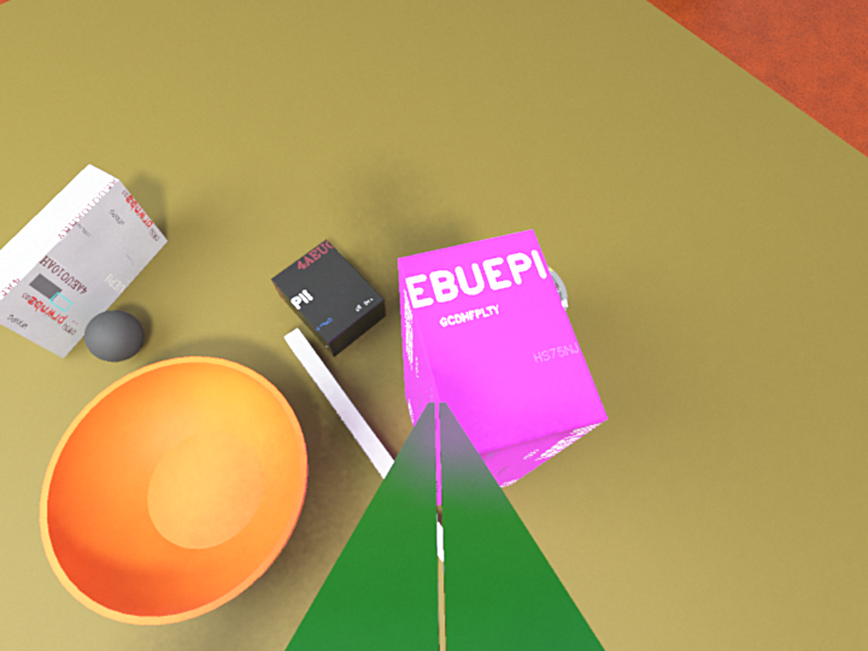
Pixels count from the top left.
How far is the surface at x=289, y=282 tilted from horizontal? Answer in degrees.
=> 0 degrees
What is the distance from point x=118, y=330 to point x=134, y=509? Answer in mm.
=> 128 millimeters
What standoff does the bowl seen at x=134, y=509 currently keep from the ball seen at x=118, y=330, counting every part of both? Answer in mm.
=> 45 millimeters
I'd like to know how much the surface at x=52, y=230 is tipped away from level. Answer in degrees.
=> 0 degrees
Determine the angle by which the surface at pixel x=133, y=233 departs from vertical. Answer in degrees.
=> 0 degrees
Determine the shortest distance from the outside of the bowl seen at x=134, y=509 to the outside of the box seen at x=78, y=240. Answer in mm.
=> 83 millimeters
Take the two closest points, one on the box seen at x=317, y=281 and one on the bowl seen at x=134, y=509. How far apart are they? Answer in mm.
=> 55 millimeters
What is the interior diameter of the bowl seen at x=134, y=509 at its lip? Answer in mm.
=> 152 millimeters
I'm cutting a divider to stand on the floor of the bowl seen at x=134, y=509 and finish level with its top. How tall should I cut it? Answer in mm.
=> 52 millimeters
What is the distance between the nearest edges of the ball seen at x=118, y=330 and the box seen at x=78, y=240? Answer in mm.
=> 15 millimeters
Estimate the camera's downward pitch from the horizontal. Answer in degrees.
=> 67 degrees
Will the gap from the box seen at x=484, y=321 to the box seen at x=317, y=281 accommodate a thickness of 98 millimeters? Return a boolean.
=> false
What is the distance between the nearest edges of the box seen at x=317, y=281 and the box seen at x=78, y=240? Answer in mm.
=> 114 millimeters
